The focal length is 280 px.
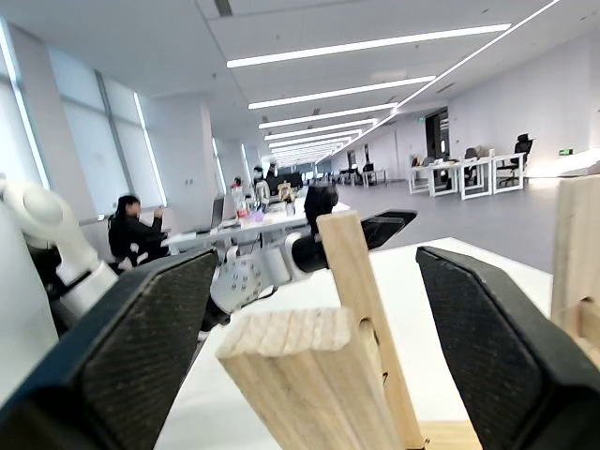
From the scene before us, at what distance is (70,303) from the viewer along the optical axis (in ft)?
1.131

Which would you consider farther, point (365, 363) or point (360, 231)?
point (360, 231)

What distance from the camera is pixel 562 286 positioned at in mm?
157

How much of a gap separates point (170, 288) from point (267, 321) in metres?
0.038

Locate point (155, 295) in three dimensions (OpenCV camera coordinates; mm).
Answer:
(-37, 13, 67)

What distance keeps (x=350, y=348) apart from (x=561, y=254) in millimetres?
137

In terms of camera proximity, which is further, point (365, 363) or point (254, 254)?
point (254, 254)

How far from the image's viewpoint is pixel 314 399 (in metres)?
0.101

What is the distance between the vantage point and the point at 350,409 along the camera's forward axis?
0.106m

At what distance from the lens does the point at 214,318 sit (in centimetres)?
35.7

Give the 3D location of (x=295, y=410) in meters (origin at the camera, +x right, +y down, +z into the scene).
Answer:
(-0.006, 0.062, 0.103)

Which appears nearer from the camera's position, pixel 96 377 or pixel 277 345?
pixel 96 377

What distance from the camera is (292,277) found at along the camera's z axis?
0.337m

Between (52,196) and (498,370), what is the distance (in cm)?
46.3

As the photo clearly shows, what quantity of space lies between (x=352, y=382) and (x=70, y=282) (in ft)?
1.288

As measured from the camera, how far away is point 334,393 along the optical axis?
0.330 ft

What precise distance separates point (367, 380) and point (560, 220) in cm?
13.1

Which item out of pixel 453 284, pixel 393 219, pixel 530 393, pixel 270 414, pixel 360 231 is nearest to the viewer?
pixel 530 393

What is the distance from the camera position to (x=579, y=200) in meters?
0.139

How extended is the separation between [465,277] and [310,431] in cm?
8.5

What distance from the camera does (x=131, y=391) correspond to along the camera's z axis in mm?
62

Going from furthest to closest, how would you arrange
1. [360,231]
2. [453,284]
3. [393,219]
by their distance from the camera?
[393,219], [360,231], [453,284]

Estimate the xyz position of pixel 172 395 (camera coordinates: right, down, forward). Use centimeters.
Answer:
(-3.7, 4.1, 7.6)
